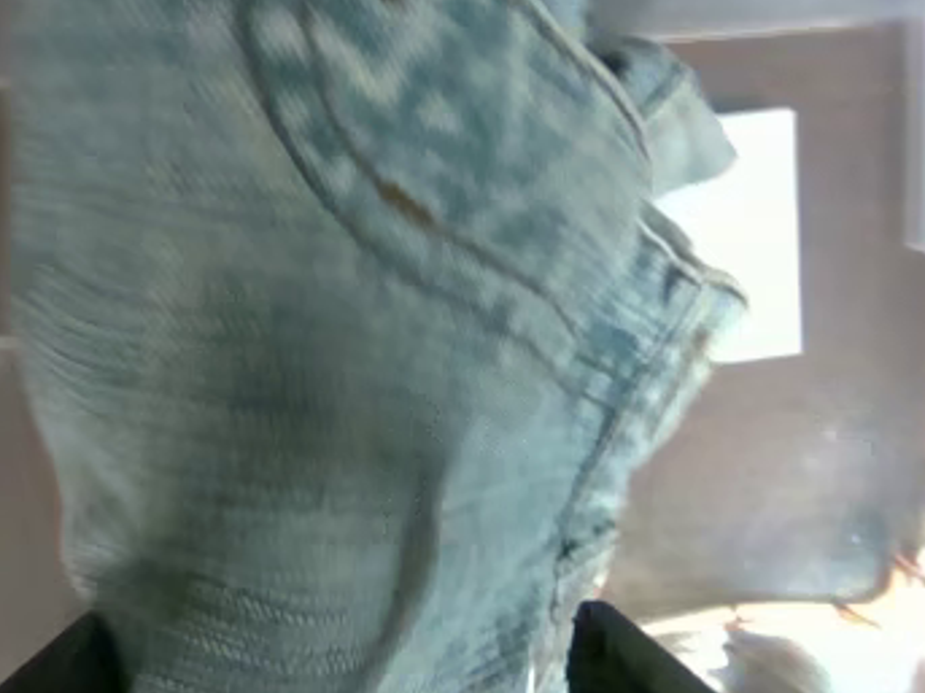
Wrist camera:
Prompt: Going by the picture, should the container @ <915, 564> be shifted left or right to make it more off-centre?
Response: Right.

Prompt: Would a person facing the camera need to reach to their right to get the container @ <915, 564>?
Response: No.

